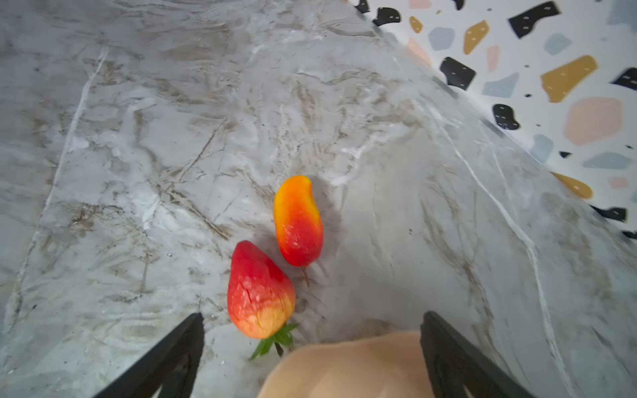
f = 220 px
Operator: Which of point (68,27) and point (186,189) is the camera farther from?
Robot: point (68,27)
Operator: Can you tell how far point (71,151) is from the camera?
Robot: 233 millimeters
Operator: Give me the depth of point (515,13).
Robot: 281 millimeters
Operator: Find the distance between point (355,44) and point (186,189).
Robot: 319 millimeters
